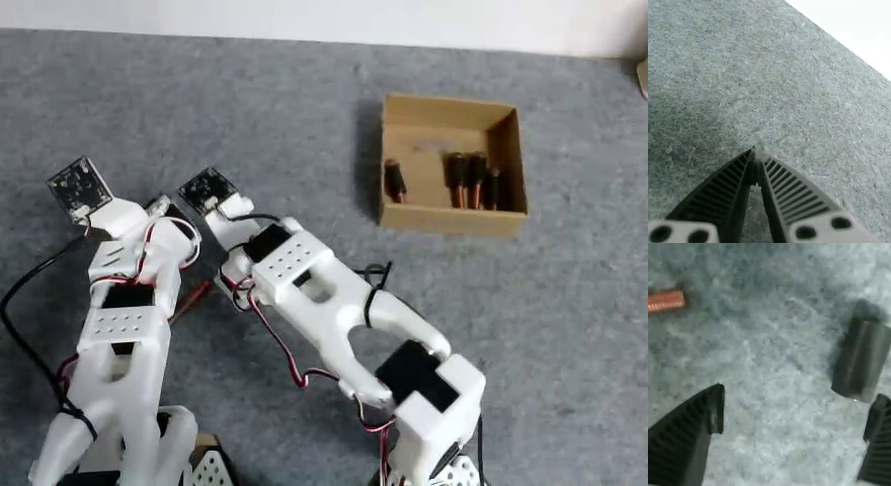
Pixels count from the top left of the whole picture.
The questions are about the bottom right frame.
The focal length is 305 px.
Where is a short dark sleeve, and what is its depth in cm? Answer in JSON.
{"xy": [863, 357], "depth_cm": 13.1}
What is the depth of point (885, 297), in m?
0.138
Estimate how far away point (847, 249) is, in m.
0.136
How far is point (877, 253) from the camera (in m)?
0.136
